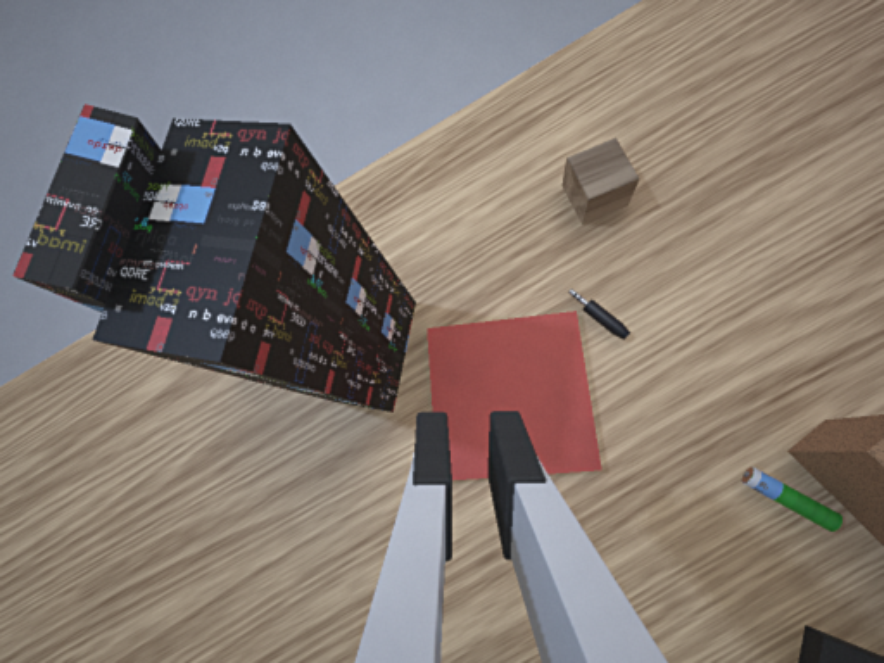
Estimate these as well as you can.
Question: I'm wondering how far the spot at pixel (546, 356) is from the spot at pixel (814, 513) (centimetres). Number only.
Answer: 15.4

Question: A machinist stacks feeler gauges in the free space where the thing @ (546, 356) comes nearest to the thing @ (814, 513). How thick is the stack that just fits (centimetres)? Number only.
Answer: 7.3

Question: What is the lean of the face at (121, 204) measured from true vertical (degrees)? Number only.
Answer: 20

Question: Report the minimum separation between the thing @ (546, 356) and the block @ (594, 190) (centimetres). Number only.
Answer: 6.2

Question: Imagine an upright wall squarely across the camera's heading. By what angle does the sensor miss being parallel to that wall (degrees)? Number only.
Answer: 73

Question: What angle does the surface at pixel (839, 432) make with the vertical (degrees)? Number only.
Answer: 0

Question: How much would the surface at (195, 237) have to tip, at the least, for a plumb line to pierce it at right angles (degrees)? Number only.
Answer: 0

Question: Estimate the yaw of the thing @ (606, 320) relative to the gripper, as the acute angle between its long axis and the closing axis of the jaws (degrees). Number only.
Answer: 46

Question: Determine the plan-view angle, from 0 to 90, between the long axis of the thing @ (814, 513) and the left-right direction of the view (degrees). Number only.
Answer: 32

